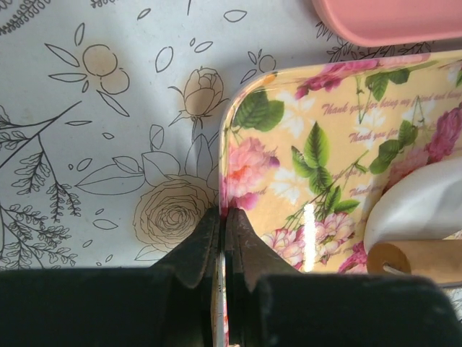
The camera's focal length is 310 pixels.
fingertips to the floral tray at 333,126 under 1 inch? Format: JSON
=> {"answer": false}
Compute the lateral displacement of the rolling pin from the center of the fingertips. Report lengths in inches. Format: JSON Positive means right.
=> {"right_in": 5.2}
